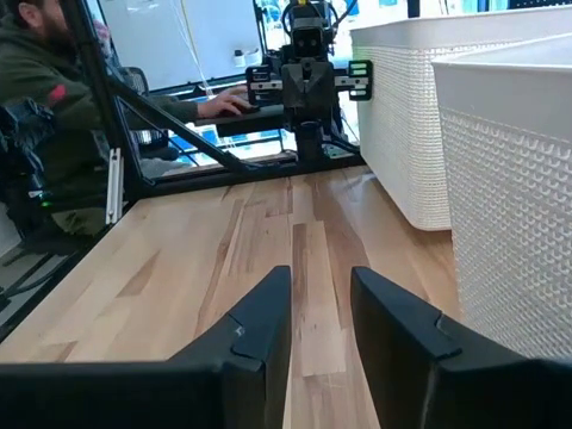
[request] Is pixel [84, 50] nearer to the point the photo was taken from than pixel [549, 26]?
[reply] Nope.
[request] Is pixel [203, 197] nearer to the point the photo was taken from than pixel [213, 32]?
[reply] Yep.
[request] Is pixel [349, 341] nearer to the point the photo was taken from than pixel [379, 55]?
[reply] Yep.
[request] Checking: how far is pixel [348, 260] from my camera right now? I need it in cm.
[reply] 46 cm.
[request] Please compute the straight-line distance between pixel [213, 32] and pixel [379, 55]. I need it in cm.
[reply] 334 cm.
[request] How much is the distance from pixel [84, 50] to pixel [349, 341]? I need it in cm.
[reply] 68 cm.
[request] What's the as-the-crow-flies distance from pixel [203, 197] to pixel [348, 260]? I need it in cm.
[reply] 40 cm.
